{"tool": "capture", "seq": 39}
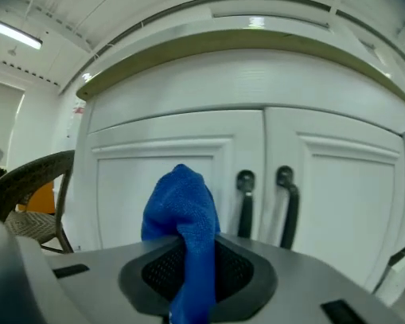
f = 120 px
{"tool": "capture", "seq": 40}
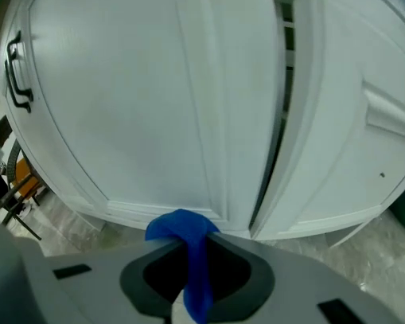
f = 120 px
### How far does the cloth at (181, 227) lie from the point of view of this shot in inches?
3.6

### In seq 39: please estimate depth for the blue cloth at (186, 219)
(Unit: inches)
3.5

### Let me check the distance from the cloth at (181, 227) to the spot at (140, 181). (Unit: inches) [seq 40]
3.5

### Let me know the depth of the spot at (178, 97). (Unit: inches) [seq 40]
3.1

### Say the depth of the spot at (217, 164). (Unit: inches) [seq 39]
4.7

